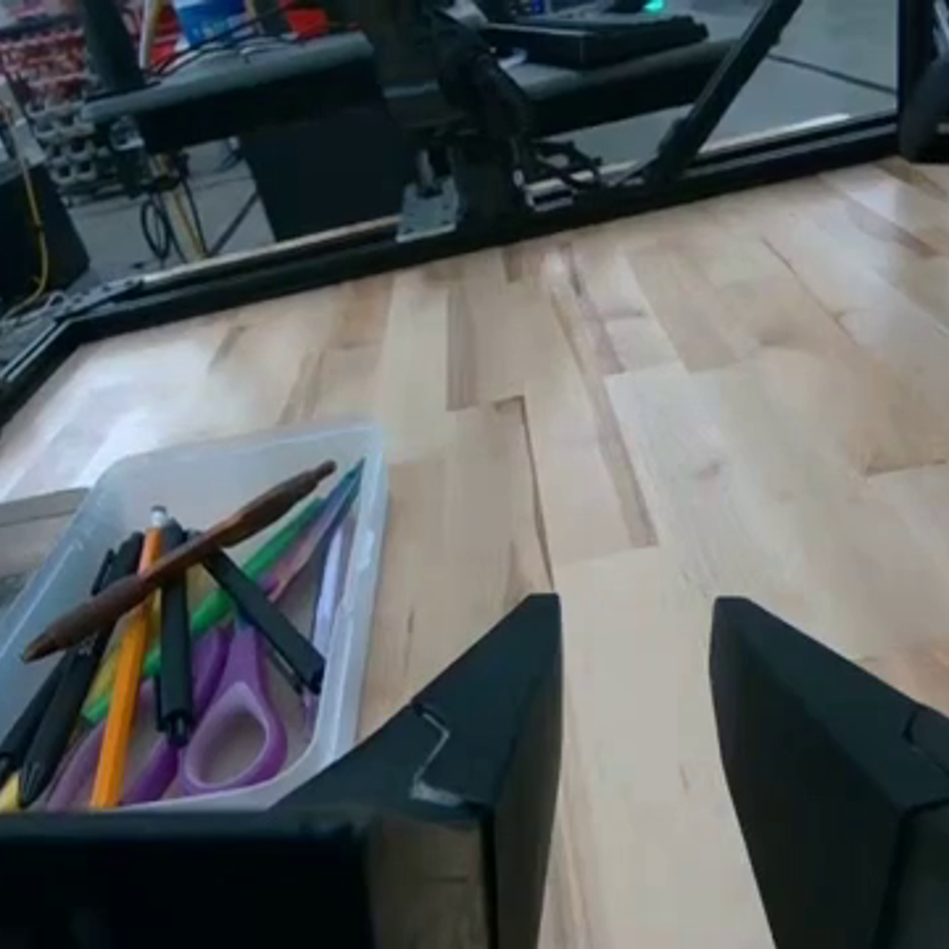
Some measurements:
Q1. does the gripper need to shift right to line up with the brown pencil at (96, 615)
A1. No

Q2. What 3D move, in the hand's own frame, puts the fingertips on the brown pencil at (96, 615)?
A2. 18.8 cm left; 10.3 cm down; 19.0 cm forward

